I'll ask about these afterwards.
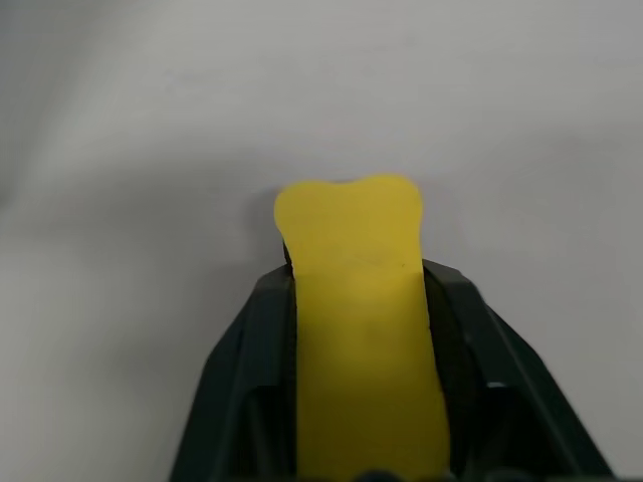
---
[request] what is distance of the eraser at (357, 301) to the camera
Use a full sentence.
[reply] The depth at the eraser at (357, 301) is 0.084m.
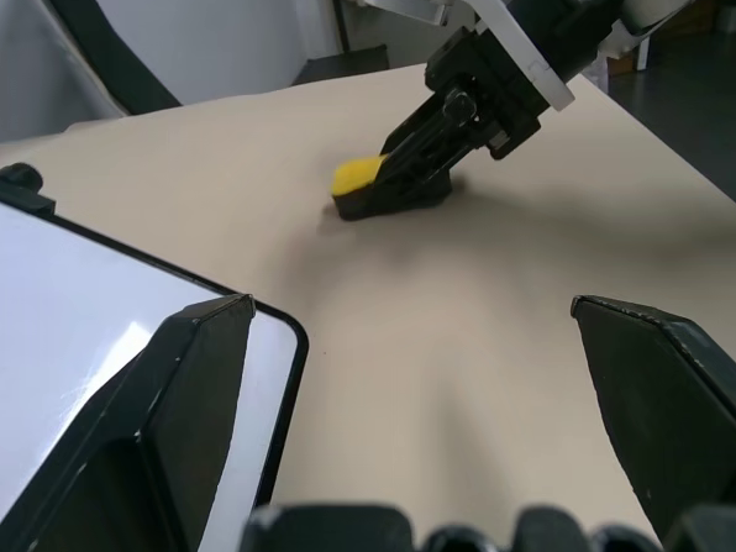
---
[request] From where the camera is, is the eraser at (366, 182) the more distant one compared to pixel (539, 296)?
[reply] yes
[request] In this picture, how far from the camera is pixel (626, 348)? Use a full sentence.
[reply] The range from the camera to pixel (626, 348) is 0.083m.
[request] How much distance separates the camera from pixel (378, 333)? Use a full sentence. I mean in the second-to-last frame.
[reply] As far as I can tell, pixel (378, 333) is 0.081m from the camera.
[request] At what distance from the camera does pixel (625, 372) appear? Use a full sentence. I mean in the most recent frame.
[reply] The z-distance from the camera to pixel (625, 372) is 0.083m.
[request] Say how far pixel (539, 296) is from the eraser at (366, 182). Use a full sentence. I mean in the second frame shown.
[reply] The direct distance between pixel (539, 296) and the eraser at (366, 182) works out to 0.120m.
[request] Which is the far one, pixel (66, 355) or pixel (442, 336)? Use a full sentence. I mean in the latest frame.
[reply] Between pixel (442, 336) and pixel (66, 355), the one that lies farther from the camera is pixel (442, 336).
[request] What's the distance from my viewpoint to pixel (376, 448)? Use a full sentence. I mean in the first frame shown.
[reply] Pixel (376, 448) is at a depth of 0.070m.
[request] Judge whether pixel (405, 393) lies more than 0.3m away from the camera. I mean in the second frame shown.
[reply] no
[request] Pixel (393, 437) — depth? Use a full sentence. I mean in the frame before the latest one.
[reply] From where the picture was taken, pixel (393, 437) is about 0.071m away.
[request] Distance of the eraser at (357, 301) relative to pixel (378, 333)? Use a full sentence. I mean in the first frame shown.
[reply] The 3D distance between pixel (378, 333) and the eraser at (357, 301) comes to 0.008m.
